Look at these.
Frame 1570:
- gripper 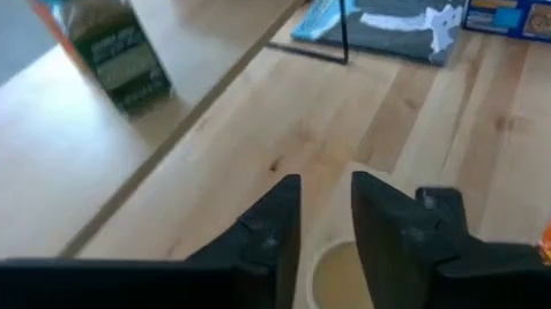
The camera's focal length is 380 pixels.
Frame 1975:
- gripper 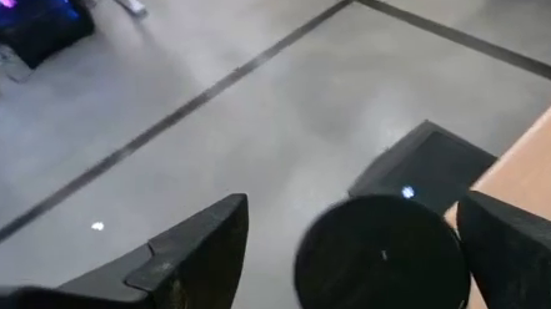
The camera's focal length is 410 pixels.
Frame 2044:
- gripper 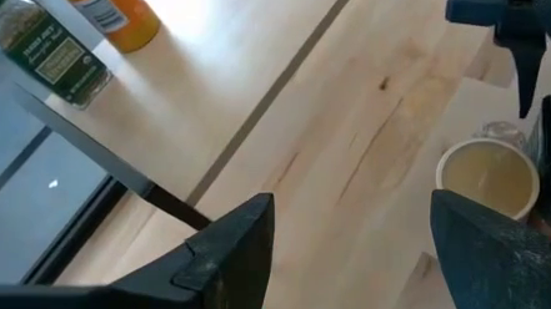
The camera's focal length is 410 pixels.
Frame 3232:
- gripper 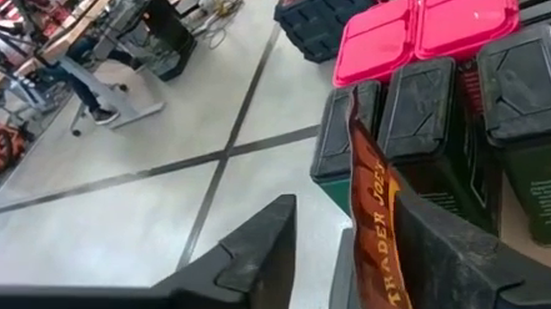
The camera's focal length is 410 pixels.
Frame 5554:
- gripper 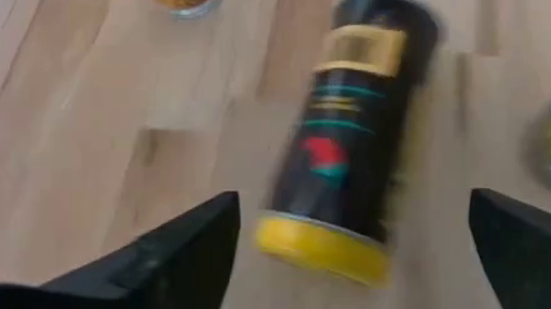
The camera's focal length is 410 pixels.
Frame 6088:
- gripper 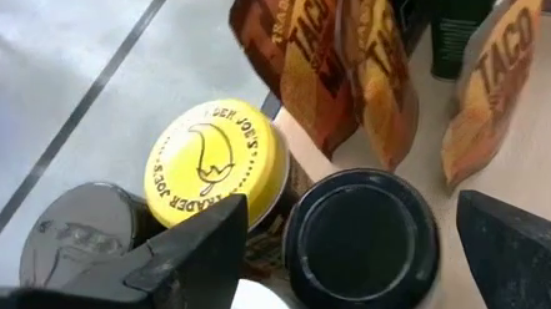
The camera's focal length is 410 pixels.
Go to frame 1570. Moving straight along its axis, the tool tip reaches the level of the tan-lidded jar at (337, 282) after 7 cm.
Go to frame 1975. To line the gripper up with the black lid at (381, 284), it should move 1 cm to the right and 1 cm down.
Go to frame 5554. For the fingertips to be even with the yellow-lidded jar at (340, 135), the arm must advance 4 cm.
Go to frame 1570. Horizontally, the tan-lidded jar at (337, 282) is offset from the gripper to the right.
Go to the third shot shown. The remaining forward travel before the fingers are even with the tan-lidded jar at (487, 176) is 13 cm.
